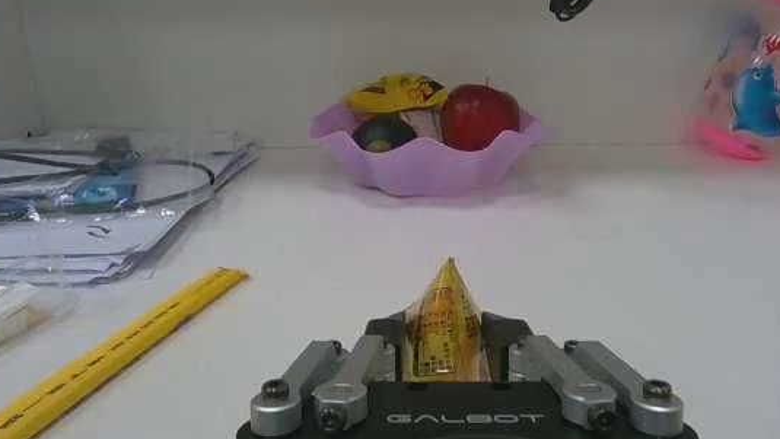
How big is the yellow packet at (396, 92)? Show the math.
Real size ~ 9.3 cm
Opposite edges: (347, 98), (445, 88)
Size in pixels = sqrt((445 - 347)**2 + (98 - 88)**2) = 99 px
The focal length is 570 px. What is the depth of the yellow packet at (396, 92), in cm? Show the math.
Distance = focal length * real size / size in pixels = 570 * 9.3 / 99 = 53.5 cm
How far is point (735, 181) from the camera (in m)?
0.539
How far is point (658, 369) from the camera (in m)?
0.269
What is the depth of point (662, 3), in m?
0.615
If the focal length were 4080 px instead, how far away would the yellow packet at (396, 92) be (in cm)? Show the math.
Distance = focal length * real size / size in pixels = 4080 * 9.3 / 99 = 383.3 cm
